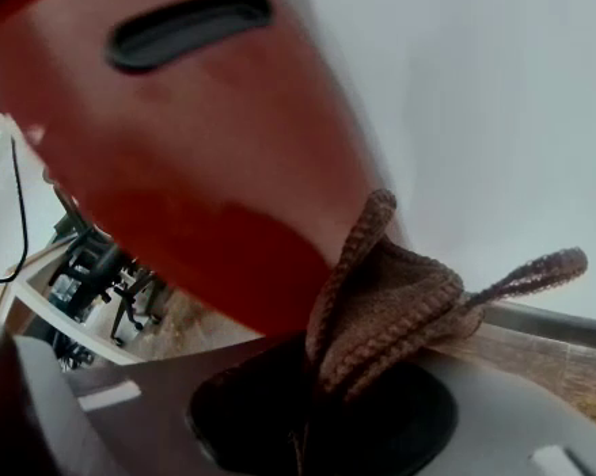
| nearest to cam (the point at (189, 342)|the point at (162, 334)) | The point at (189, 342). |
| nearest to cam (the point at (185, 330)|the point at (150, 308)) | The point at (185, 330). |
| camera depth of the point at (204, 339) | 64.0 centimetres. |
| distance camera to the point at (178, 351) | 67.6 centimetres. |
